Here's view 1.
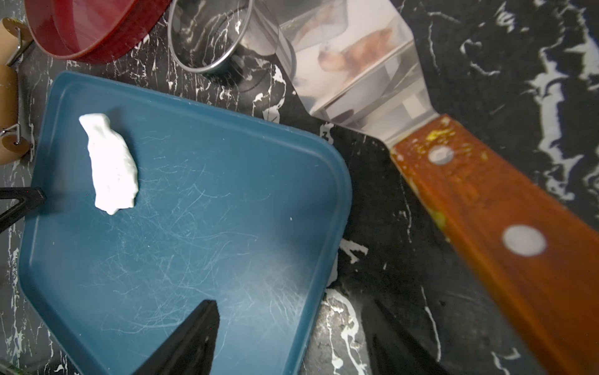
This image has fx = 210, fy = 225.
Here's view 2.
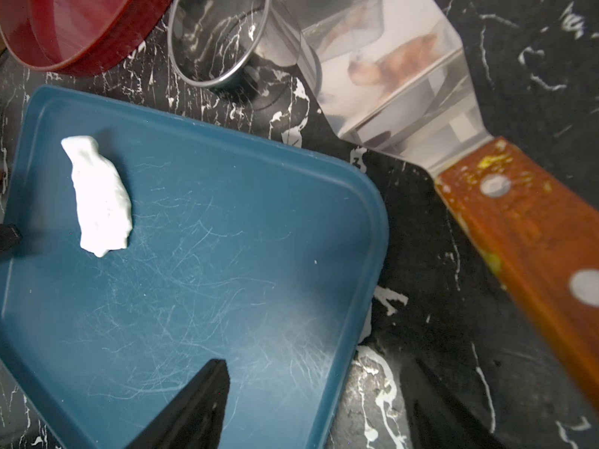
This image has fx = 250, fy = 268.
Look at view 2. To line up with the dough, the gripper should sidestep left.
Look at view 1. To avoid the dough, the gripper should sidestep right.
